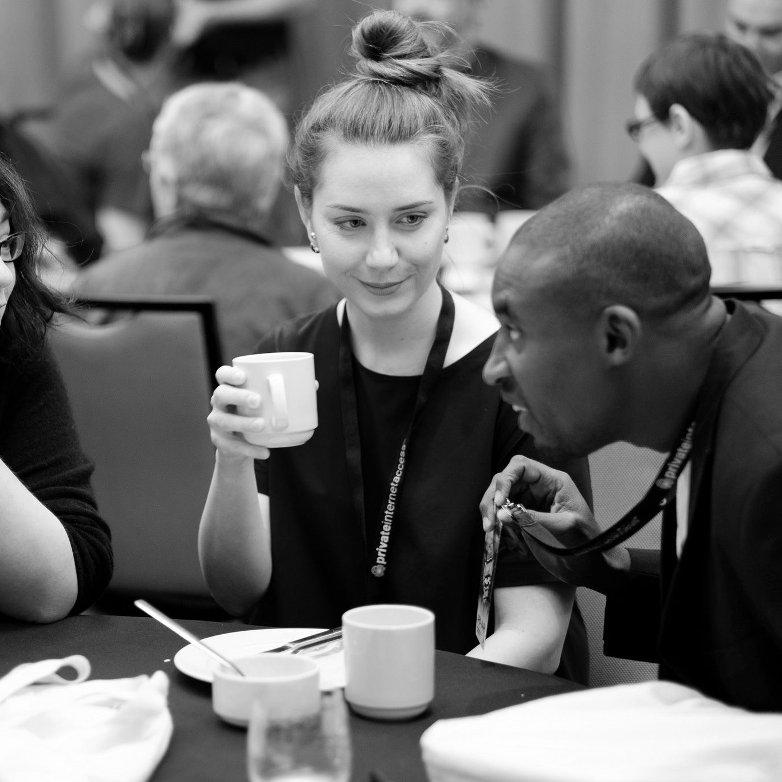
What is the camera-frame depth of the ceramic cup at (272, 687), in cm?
420.7
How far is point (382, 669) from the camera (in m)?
4.219
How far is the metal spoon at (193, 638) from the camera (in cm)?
432.0
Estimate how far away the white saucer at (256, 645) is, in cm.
435.4
